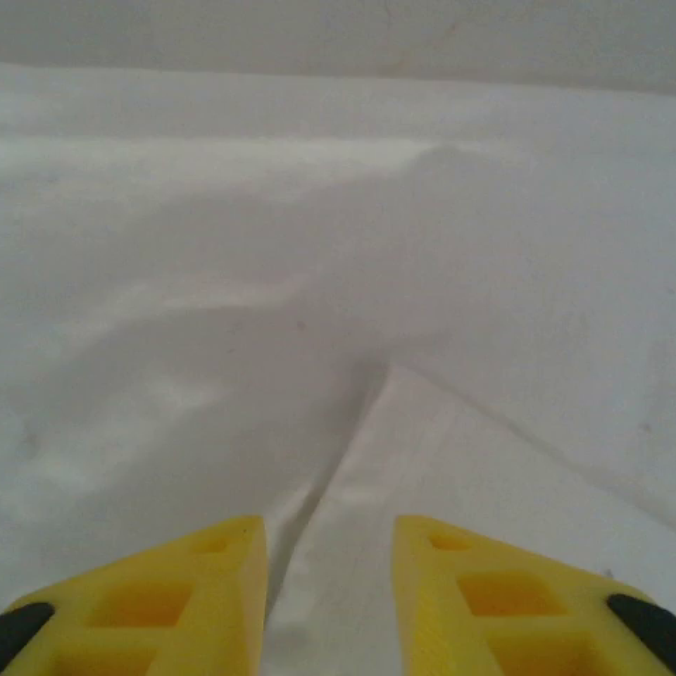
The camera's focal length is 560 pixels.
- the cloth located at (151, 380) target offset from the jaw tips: Left: 4.1 cm / up: 0.7 cm / forward: 4.2 cm
